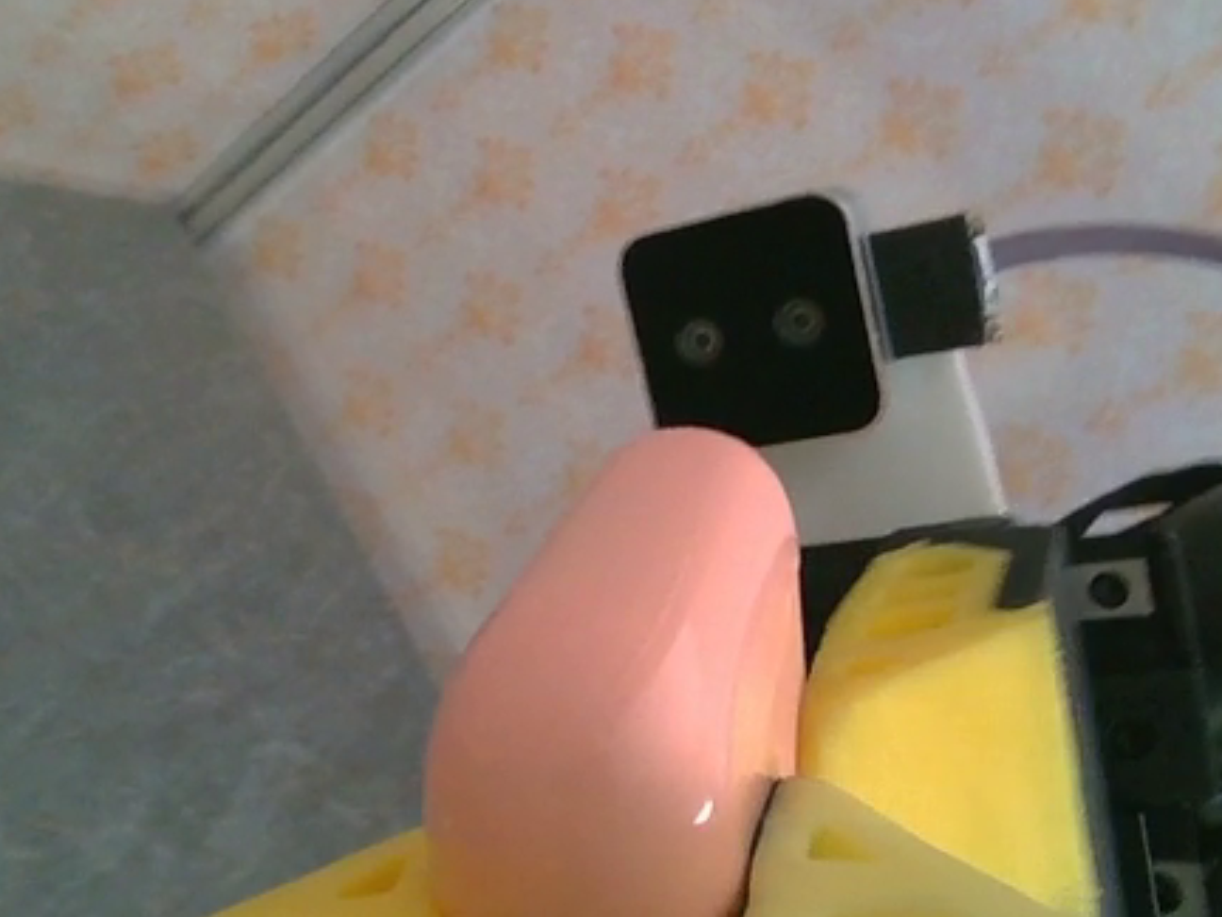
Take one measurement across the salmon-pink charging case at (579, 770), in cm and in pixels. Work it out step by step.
Physical size ≈ 2.5 cm
Edges: (430, 743), (761, 804)
Size in pixels = √((761 - 430)² + (804 - 743)²) = 337 px
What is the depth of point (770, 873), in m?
0.074
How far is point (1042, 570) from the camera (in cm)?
14.4
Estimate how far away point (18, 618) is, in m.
0.527
